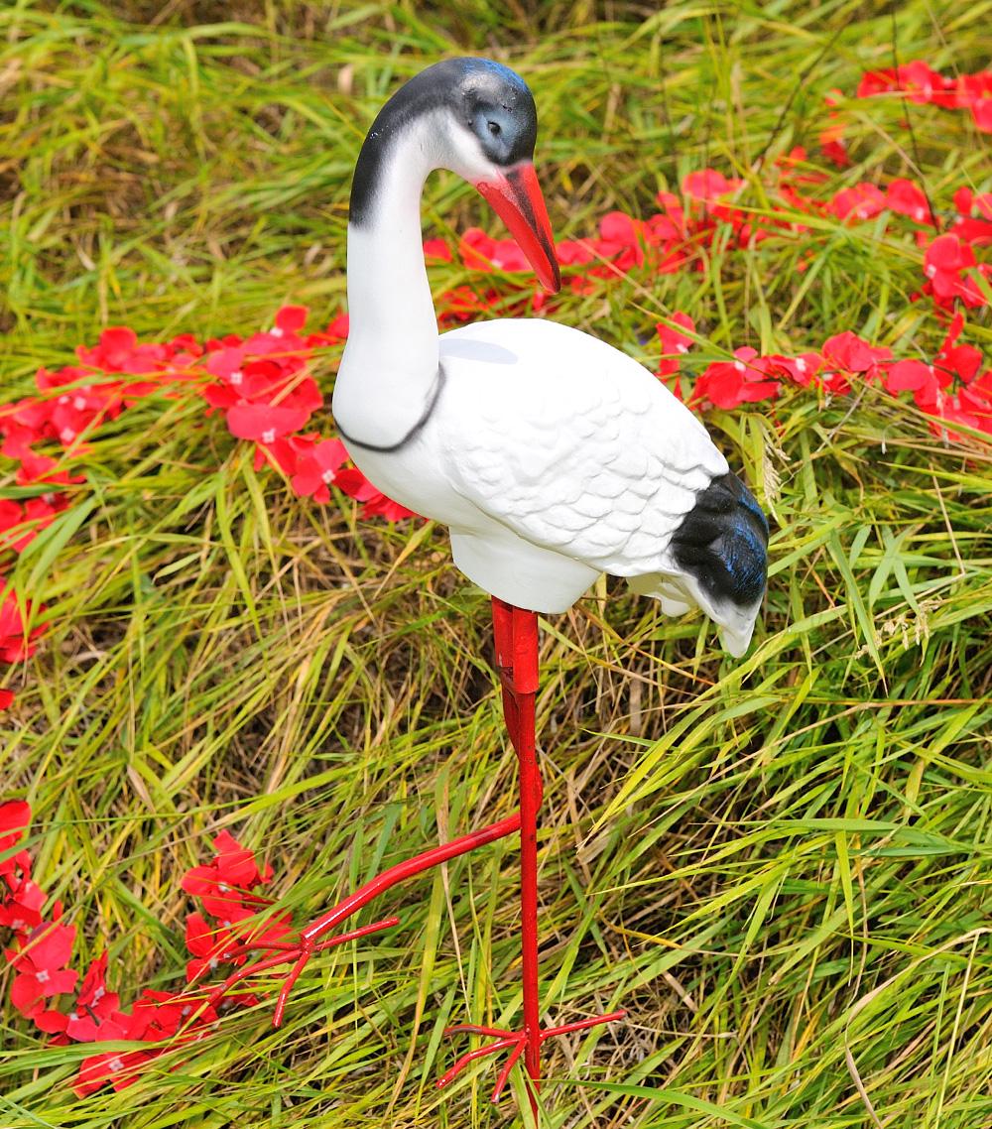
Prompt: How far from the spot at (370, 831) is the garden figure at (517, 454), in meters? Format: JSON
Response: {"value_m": 0.56}

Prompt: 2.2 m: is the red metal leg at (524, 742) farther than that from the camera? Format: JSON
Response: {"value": false}

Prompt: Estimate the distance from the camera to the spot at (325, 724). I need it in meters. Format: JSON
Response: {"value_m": 1.91}

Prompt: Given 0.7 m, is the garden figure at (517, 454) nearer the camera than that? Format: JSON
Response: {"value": false}

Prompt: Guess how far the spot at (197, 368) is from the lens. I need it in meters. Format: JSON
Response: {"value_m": 2.14}

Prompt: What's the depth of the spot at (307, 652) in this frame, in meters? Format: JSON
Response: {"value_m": 1.94}

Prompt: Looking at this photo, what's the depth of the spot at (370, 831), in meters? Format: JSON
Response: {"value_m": 1.84}

